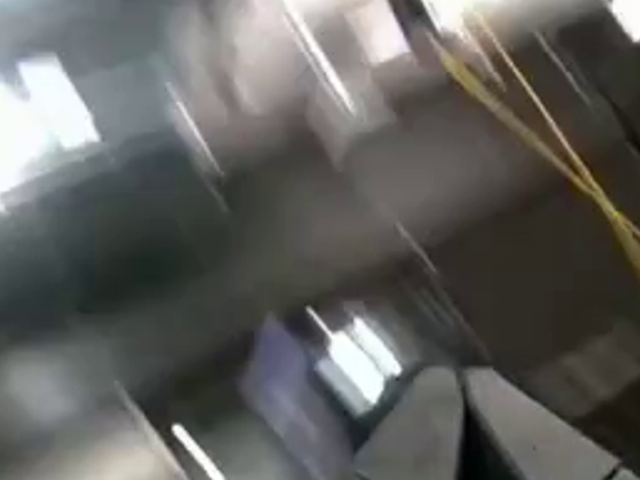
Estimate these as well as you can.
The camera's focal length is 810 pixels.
The depth at the surface at (x=255, y=185) is 4.1 m.
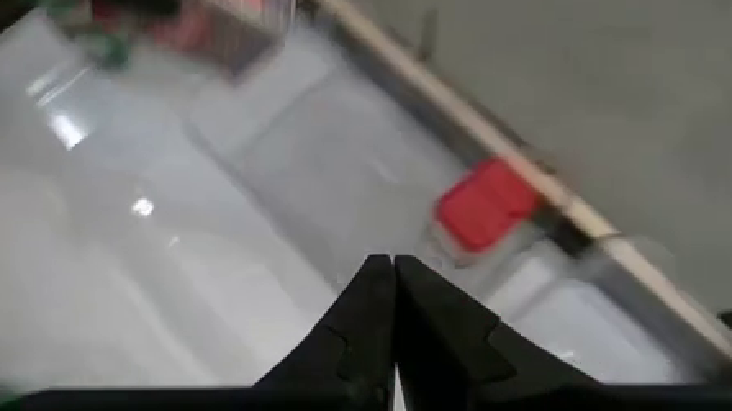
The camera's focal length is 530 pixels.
The depth at the surface at (x=297, y=149) is 0.5 m.
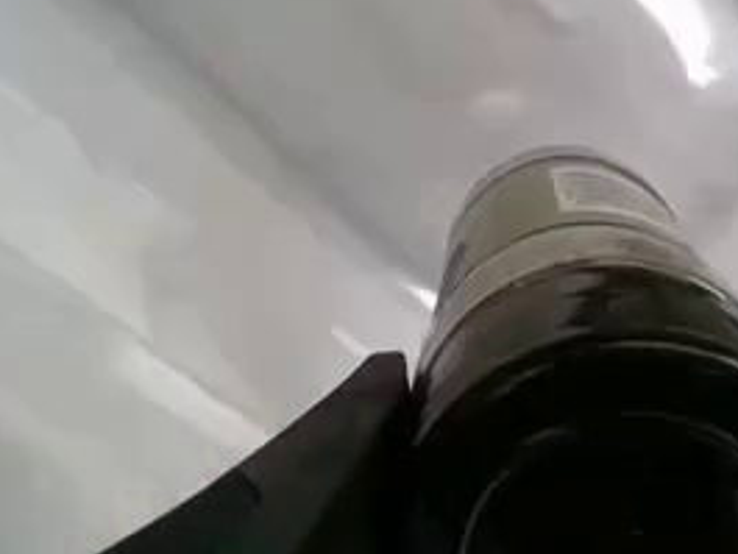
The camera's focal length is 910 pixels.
The depth at the surface at (x=650, y=70) is 0.3 m.
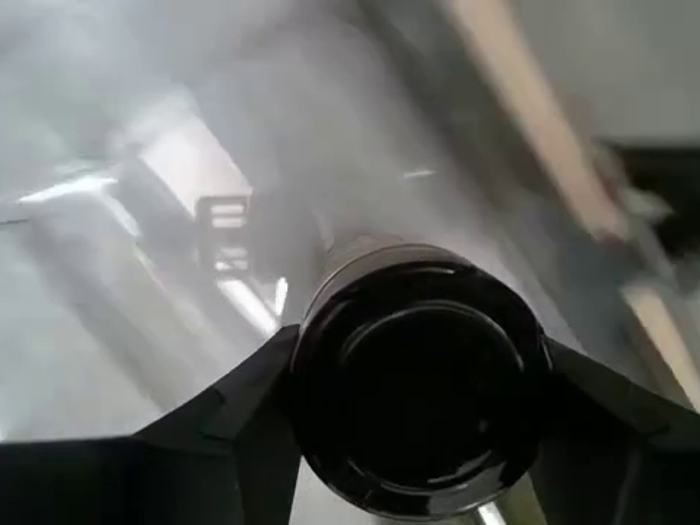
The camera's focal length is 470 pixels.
The depth at the surface at (x=633, y=334) is 0.2 m.
